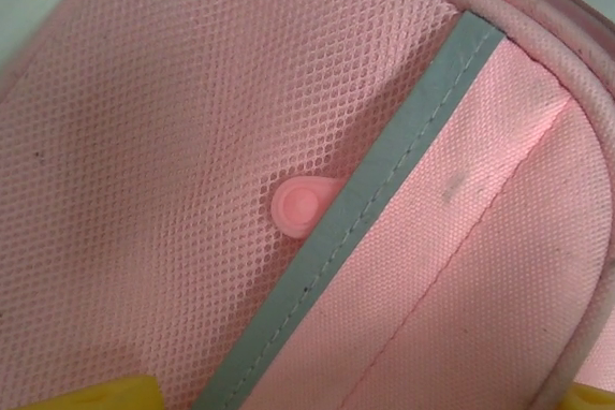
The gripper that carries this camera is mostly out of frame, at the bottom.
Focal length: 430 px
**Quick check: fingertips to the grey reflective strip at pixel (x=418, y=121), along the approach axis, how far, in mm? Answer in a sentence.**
Along the tool axis, the grey reflective strip at pixel (x=418, y=121) sits beyond the tool tip by 25 mm.

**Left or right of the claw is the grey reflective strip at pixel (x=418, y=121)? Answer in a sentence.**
Relative to my fingers, the grey reflective strip at pixel (x=418, y=121) is on my right.

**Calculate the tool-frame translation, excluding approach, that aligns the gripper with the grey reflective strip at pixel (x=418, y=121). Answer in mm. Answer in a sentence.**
To center the grey reflective strip at pixel (x=418, y=121) on the tool axis, the gripper moves 16 mm to the right and 55 mm up.

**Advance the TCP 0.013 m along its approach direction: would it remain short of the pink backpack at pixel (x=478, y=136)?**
yes

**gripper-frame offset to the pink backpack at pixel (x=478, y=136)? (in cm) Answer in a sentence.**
Using the gripper's own axes, the move from the fingertips to the pink backpack at pixel (x=478, y=136) is 2.9 cm to the right, 5.2 cm up and 2.4 cm forward.

